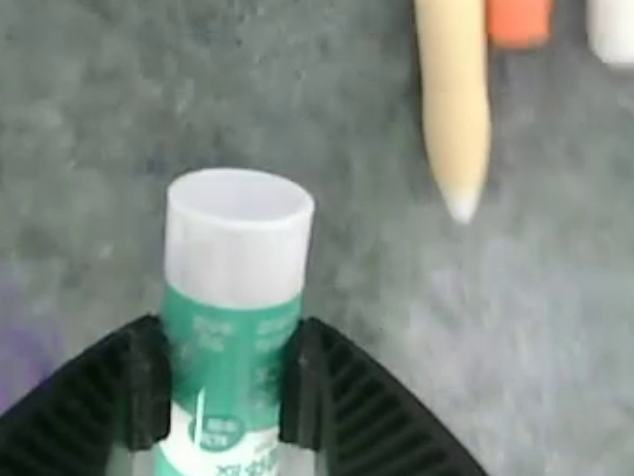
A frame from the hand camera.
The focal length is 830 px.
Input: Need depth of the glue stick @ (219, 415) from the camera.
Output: 12.8 cm
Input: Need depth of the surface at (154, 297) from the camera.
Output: 16.6 cm
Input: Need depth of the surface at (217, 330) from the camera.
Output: 12.2 cm
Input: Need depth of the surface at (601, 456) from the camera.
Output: 18.6 cm
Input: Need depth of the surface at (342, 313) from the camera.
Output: 16.9 cm
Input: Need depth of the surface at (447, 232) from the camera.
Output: 16.2 cm
